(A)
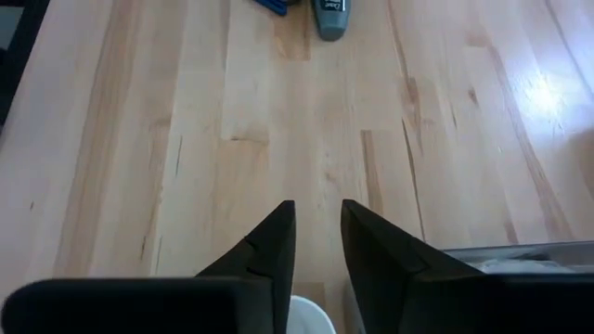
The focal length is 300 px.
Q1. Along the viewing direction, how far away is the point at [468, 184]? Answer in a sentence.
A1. The depth of the point at [468, 184] is 278 millimetres.

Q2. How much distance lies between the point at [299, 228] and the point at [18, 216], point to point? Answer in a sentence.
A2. Measured point to point, the point at [299, 228] and the point at [18, 216] are 221 millimetres apart.

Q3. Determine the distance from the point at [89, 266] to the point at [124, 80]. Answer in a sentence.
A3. From the point at [89, 266] to the point at [124, 80] it is 170 millimetres.

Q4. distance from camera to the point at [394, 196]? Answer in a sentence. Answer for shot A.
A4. The depth at the point at [394, 196] is 268 millimetres.

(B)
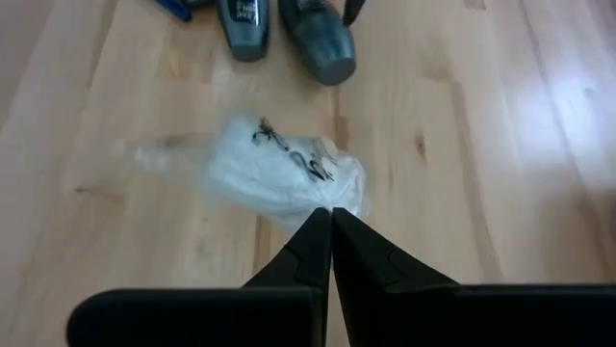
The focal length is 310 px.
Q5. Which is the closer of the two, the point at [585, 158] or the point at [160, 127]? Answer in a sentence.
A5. Of the two, the point at [585, 158] and the point at [160, 127], the one nearest the camera is the point at [160, 127].

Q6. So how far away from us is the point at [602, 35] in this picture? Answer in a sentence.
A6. Along the camera's viewing axis, the point at [602, 35] is 338 millimetres out.

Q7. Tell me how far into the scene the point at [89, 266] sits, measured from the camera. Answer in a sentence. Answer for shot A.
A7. The depth at the point at [89, 266] is 226 millimetres.

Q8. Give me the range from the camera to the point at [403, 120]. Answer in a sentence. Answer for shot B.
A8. The camera sees the point at [403, 120] at a depth of 262 millimetres.

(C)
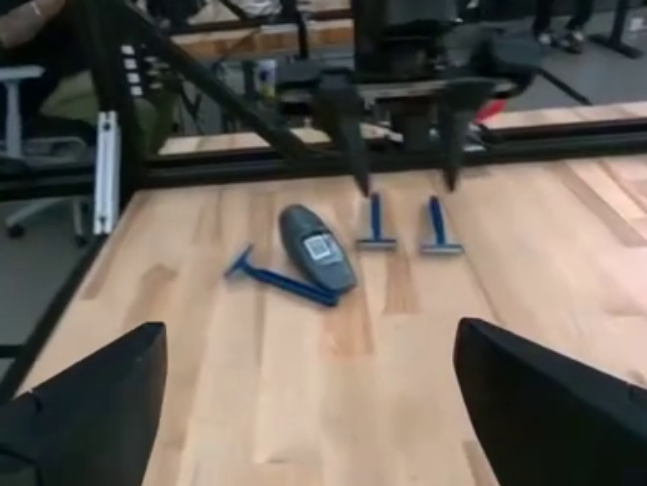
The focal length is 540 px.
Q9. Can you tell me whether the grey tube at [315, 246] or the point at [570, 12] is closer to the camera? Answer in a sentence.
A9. Between the grey tube at [315, 246] and the point at [570, 12], the one more in the foreground is the grey tube at [315, 246].

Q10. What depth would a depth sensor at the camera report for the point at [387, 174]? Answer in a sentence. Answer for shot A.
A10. In camera coordinates, the point at [387, 174] has a depth of 275 millimetres.

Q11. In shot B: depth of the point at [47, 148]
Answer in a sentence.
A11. The distance from the camera to the point at [47, 148] is 213 millimetres.

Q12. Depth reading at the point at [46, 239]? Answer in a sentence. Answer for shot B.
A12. The z-distance from the camera to the point at [46, 239] is 193 millimetres.

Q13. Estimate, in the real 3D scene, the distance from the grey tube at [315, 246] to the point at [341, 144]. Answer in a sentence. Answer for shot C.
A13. The direct distance between the grey tube at [315, 246] and the point at [341, 144] works out to 120 millimetres.

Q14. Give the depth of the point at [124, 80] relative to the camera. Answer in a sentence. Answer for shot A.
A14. The point at [124, 80] is at a depth of 287 millimetres.

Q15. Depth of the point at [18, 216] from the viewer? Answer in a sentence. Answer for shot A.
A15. From the lens, the point at [18, 216] is about 234 millimetres away.

